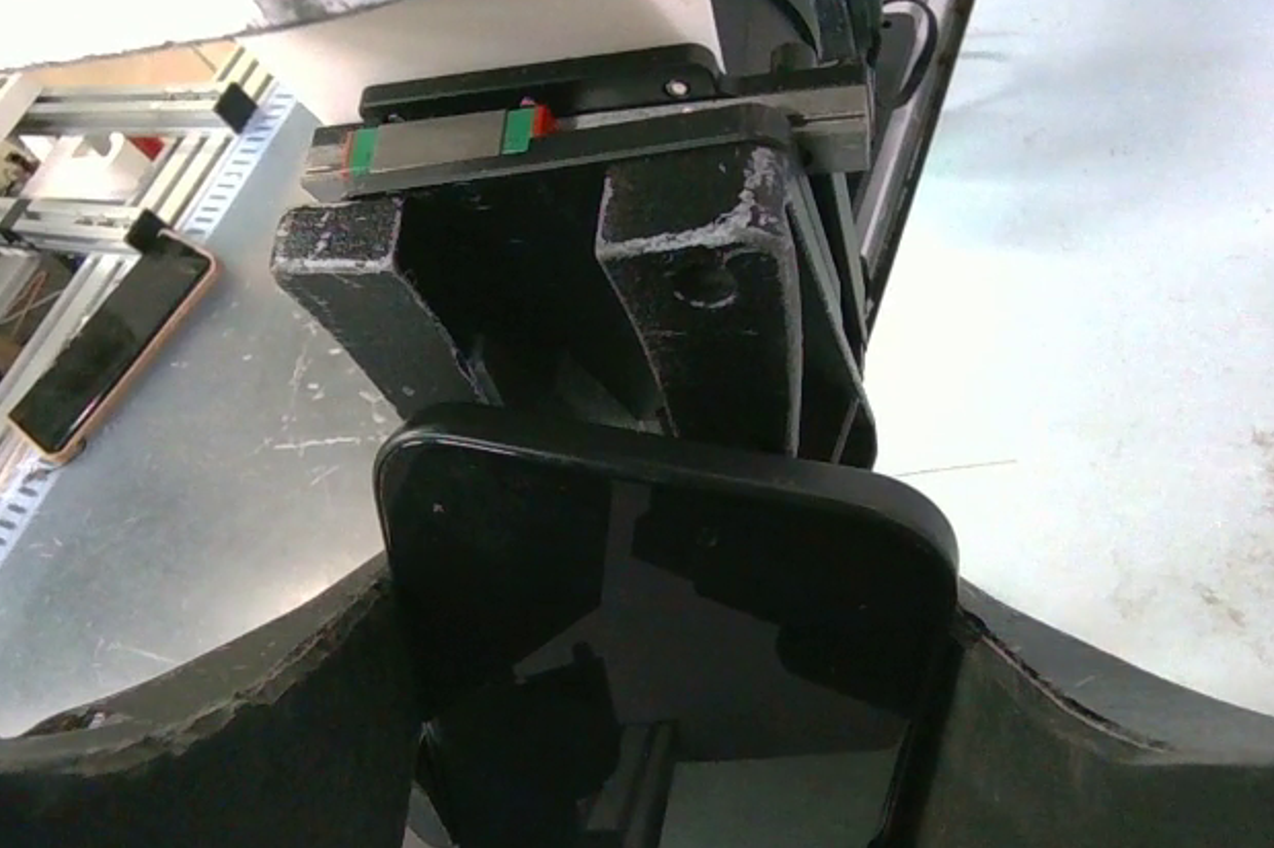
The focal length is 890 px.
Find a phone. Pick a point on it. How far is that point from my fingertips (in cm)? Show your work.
Where the fingertips would meet: at (656, 553), depth ≈ 14.9 cm
Phone: at (75, 393), depth ≈ 57.1 cm
Ahead = object depth - fingertip depth = 57.1 - 14.9 = 42.2 cm
Right of the fingertips ≈ -38.1 cm
Down from the fingertips ≈ -5.3 cm
Straight-line distance = √(ahead² + right² + down²) = √(42.2² + (-38.1)² + (-5.3)²) = 57.1 cm
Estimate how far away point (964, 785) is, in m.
0.101
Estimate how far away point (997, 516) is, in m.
0.344
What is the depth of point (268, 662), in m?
0.091
